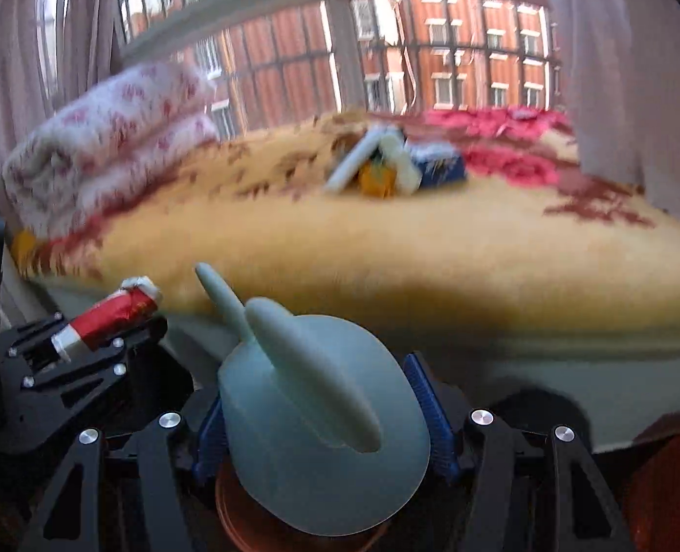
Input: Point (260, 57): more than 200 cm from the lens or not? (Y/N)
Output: N
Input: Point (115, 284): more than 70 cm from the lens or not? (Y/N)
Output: N
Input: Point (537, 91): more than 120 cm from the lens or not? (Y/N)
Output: N
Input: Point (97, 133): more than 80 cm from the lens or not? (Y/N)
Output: N
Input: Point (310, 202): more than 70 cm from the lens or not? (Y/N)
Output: N
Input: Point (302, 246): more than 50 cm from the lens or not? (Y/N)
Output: N
